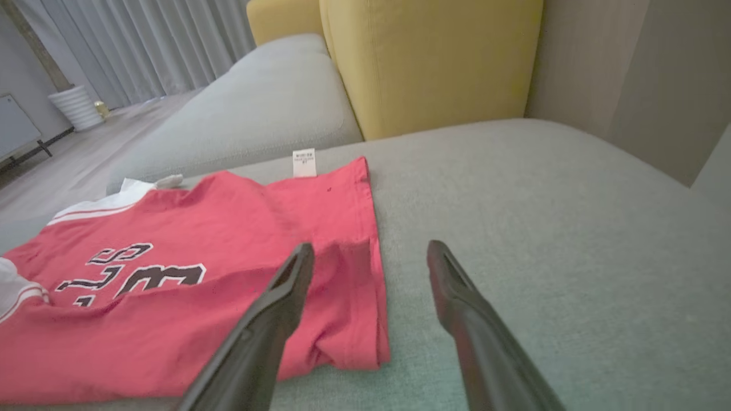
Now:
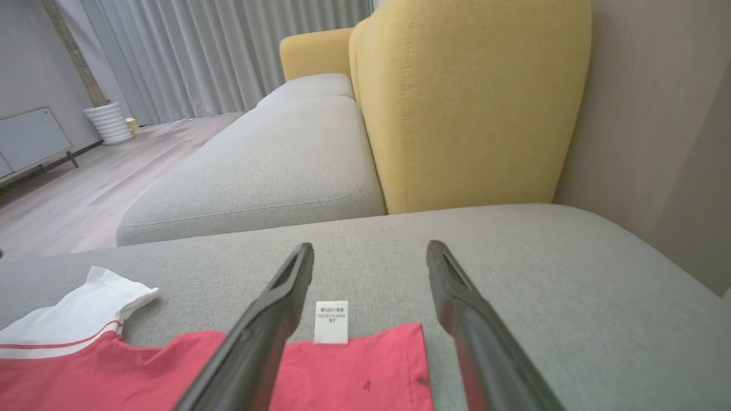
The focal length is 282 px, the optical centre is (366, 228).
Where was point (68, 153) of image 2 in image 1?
[40, 142]
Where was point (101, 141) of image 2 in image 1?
[72, 128]
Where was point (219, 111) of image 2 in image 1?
[190, 86]
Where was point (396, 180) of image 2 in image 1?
[373, 113]
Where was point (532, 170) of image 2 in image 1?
[500, 92]
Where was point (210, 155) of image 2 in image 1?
[188, 114]
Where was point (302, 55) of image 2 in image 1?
[271, 17]
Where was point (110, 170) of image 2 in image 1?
[86, 155]
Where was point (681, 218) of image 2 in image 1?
[633, 116]
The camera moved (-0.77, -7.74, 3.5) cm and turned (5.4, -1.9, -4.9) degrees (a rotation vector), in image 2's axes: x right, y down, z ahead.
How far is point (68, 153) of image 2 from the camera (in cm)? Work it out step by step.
Same point in image 1: (40, 142)
Lens distortion: too large to triangulate
Depth by eye ≈ 215.2 cm
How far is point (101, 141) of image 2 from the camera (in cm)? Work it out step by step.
Same point in image 1: (72, 128)
Lens distortion: too large to triangulate
Depth by eye ≈ 281.3 cm
